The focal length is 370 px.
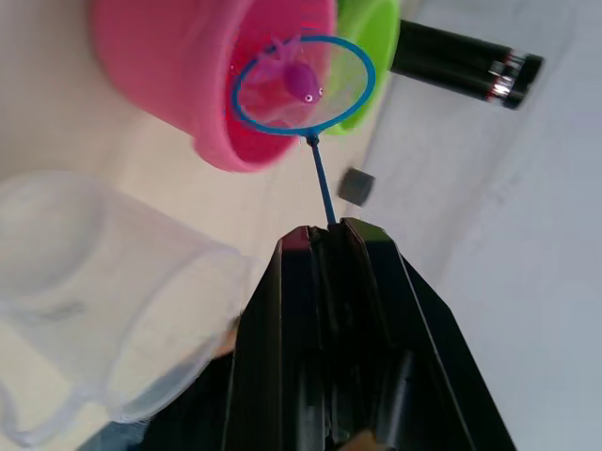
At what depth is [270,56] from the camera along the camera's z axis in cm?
16.3

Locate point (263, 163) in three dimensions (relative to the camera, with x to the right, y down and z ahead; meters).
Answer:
(-0.019, -0.031, 0.191)

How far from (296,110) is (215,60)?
1.71 inches

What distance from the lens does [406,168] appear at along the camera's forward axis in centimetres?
70.3

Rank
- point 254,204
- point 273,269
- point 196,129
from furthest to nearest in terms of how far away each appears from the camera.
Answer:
point 254,204 → point 196,129 → point 273,269

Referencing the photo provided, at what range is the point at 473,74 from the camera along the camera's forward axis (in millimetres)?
430

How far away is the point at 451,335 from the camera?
0.060 meters

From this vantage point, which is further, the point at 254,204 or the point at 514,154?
the point at 514,154

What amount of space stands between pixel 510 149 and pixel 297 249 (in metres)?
0.672

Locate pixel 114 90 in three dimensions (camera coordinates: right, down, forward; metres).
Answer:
(-0.096, -0.069, 0.188)

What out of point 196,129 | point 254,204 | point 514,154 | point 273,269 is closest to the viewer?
point 273,269

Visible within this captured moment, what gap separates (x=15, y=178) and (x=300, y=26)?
160 millimetres

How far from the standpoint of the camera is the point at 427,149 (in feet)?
2.225

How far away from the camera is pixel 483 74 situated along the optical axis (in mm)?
427

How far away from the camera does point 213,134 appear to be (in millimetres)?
163

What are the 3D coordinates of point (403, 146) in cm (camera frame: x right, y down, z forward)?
(19.3, -14.5, 68.9)

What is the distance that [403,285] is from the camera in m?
0.064

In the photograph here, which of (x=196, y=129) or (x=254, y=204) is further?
(x=254, y=204)

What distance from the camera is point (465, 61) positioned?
0.428 m

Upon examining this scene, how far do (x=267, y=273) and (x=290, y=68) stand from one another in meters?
0.128

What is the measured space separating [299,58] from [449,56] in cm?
33.9
